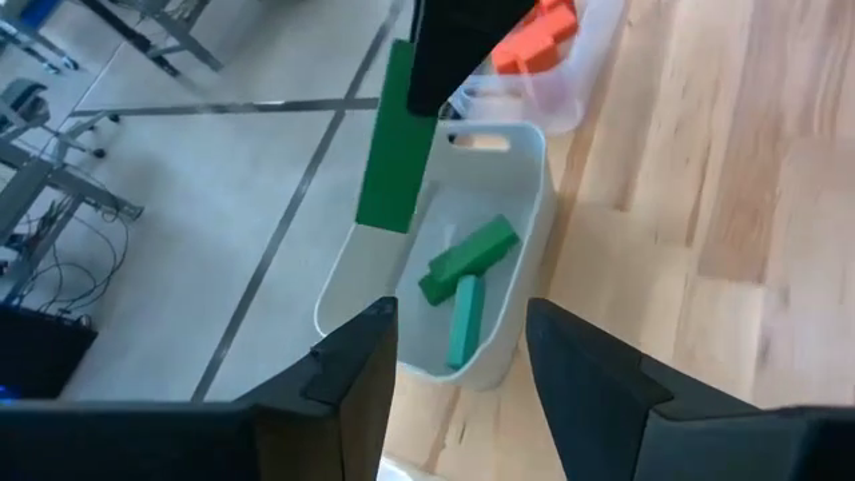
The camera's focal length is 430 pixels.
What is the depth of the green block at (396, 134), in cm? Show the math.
Real size ≈ 2.3 cm
Opposite edges: (374, 130), (431, 142)
Size in the image = √((431 − 374)² + (142 − 130)²) = 58 px
Depth = focal length × real size ÷ size in the image = 430 × 2.3 ÷ 58 = 17.1 cm
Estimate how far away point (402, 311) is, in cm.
38.8
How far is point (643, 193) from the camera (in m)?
0.34
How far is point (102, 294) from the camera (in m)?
2.48
